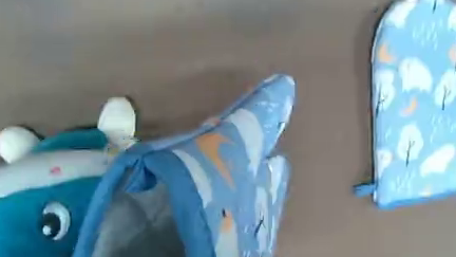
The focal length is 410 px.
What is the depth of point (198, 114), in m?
0.45
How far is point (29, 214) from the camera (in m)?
0.27
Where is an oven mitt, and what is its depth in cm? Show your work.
Location: (430, 97)
Edge pixels: (388, 207), (452, 1)
Size in the image = √((452 - 388)² + (207 - 1)²) = 216 px
Real size ≈ 25.7 cm
Depth = focal length · real size / size in the image = 410 · 25.7 / 216 = 48.8 cm
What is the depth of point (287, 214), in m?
0.52
